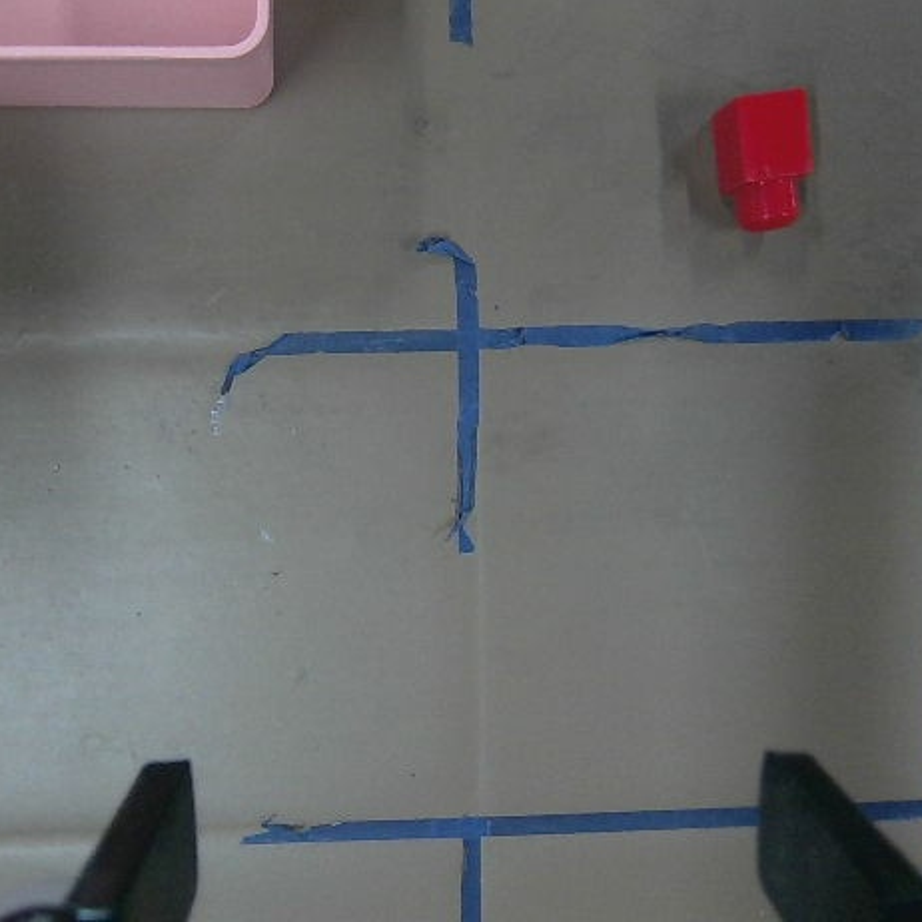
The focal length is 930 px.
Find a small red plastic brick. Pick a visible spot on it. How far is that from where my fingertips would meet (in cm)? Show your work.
Where the fingertips would meet: pixel (471, 777), depth ≈ 16.0 cm
Small red plastic brick: pixel (761, 128), depth ≈ 40.1 cm
Ahead = object depth − fingertip depth = 40.1 − 16.0 = 24.1 cm
Right of the fingertips ≈ 14.3 cm
Down from the fingertips ≈ -19.4 cm
Straight-line distance = √(ahead² + right² + down²) = √(24.1² + 14.3² + (-19.4)²) = 34.1 cm
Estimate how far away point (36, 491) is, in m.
0.438
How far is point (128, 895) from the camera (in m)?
0.112
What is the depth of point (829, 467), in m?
0.449
